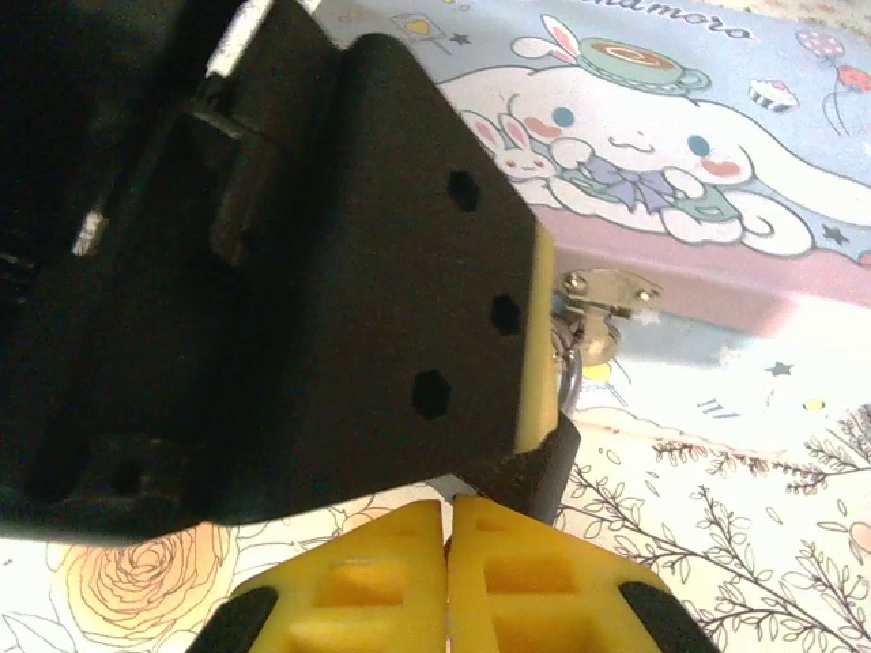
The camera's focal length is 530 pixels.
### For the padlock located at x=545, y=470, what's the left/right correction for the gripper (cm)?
For the padlock located at x=545, y=470: 1.9 cm right.

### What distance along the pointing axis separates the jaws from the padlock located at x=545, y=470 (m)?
The padlock located at x=545, y=470 is 0.012 m ahead.

